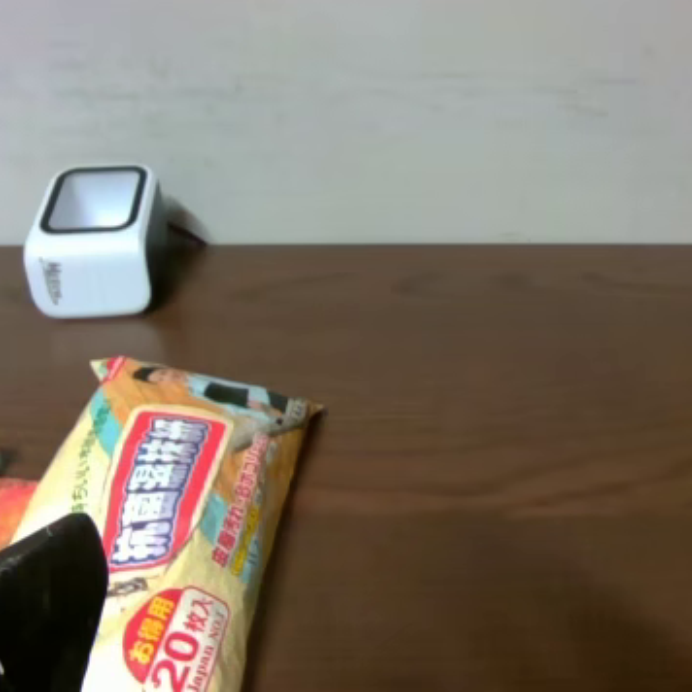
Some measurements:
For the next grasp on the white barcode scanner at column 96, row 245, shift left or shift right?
left
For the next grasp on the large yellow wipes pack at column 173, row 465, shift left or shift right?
left
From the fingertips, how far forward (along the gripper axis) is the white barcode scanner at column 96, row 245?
38 cm
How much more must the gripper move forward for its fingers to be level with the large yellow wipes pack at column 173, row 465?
15 cm
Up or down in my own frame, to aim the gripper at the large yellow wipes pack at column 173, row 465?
down
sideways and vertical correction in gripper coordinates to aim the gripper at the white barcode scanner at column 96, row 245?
24 cm left, 6 cm down
